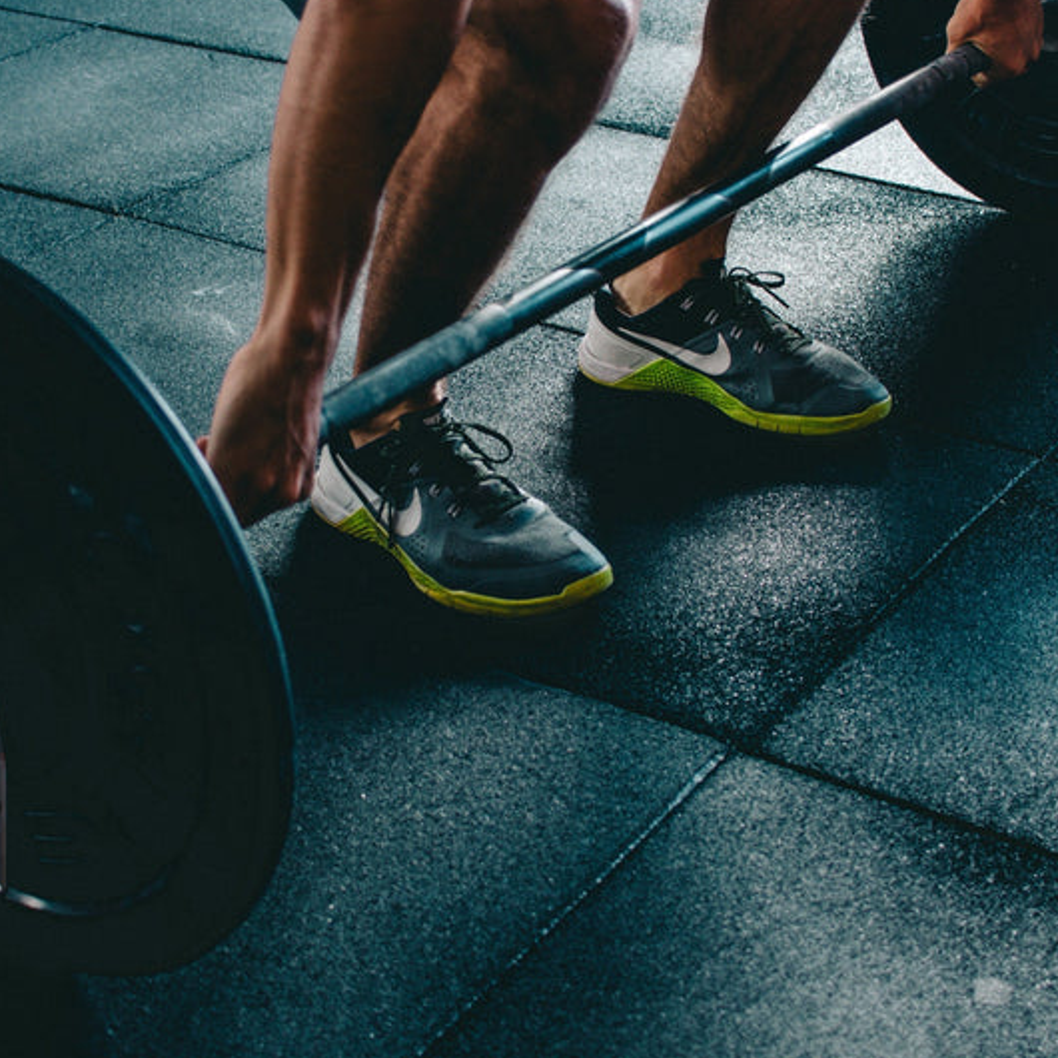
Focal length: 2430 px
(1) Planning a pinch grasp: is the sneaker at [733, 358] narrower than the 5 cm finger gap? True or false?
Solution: false
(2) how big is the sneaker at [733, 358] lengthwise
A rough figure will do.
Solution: 28 cm
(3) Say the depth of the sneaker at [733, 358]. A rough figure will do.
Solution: 216 cm
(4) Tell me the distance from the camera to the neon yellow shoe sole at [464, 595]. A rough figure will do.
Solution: 193 cm
